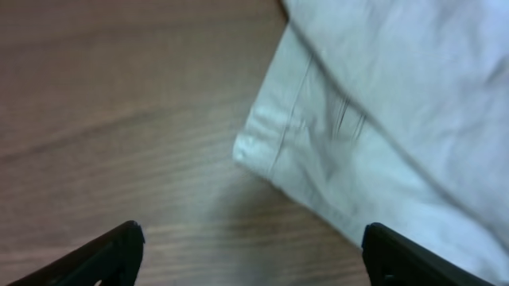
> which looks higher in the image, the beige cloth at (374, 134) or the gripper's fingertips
The beige cloth at (374, 134) is higher in the image.
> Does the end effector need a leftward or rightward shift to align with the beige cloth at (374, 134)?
I'd say right.
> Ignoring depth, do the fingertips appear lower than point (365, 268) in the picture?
No.
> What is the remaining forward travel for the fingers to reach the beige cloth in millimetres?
About 109 millimetres along the axis.
